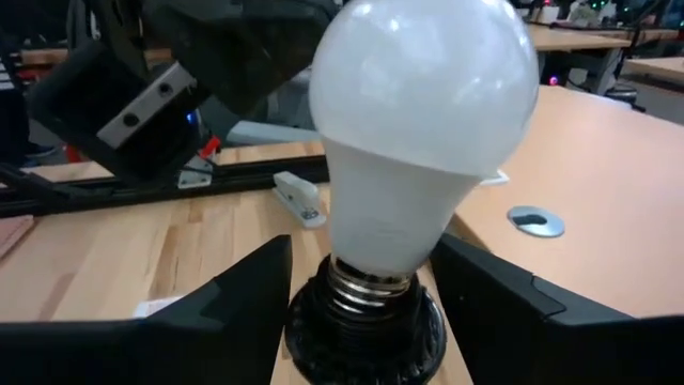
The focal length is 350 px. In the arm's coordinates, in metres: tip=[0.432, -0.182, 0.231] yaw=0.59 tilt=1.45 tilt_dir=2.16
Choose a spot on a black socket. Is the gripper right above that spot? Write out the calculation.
Black socket: pixel (362, 327)
Where the gripper would land: below the picture
Error right in the picture ~ -0.004 m
Error up in the picture ~ -0.022 m (measured parallel to the ground, though from here the point appears above the landing spot)
Picture right, in the arm's axes = (cos(yaw), sin(yaw)) = (cos(0.59), sin(0.59)) = (0.831, 0.556)
Picture up, in the arm's axes = (-sin(yaw), cos(yaw)) = (-0.556, 0.831)
Move = error right * picture right + error up * picture up = -0.004 * (0.831, 0.556) + (-0.022) * (-0.556, 0.831) = (0.009, -0.021) m
Target = tip + move = (0.432, -0.182) + (0.009, -0.021) = (0.441, -0.203) m
Distance to move = sqrt(0.009**2 + (-0.021)**2) = 0.023 m
Lined up (within 0.02 m)? 0.023 >= 0.02, so no
